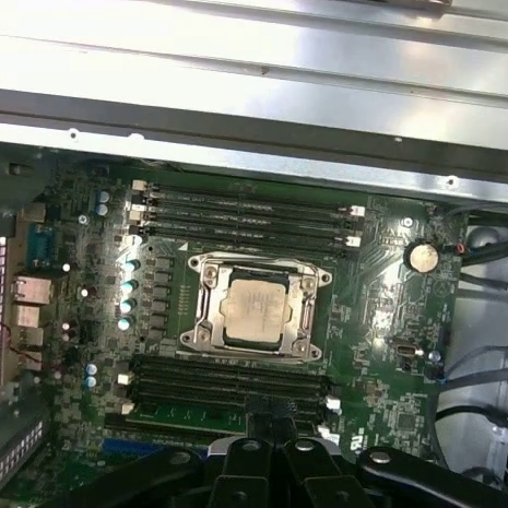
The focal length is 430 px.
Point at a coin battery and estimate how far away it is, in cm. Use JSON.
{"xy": [423, 255], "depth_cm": 30.5}
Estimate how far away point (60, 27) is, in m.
0.153
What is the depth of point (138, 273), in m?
0.314
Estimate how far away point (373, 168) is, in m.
0.157
